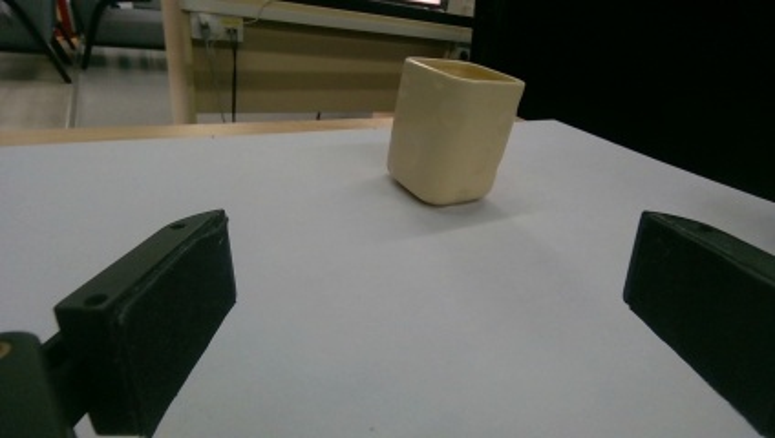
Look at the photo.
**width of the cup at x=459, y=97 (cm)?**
9.8

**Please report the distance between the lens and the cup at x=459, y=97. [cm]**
29.7

